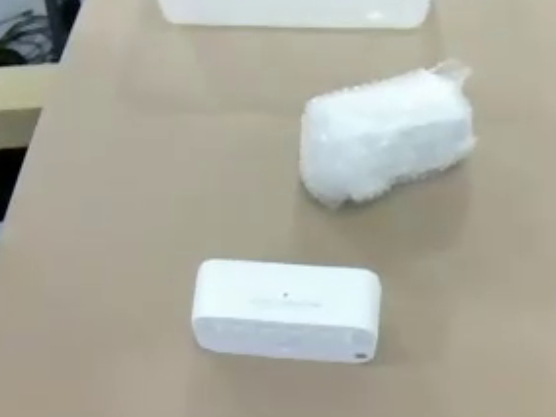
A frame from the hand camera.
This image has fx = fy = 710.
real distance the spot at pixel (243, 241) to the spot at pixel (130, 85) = 23.5 cm
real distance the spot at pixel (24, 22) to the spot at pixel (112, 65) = 165.3 cm
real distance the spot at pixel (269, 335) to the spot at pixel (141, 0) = 48.3 cm
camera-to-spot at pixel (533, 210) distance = 62.0 cm
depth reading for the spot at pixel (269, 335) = 51.2 cm
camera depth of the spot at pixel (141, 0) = 81.7 cm
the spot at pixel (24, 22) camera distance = 220.0 cm
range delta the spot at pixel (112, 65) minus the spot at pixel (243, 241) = 14.1 cm
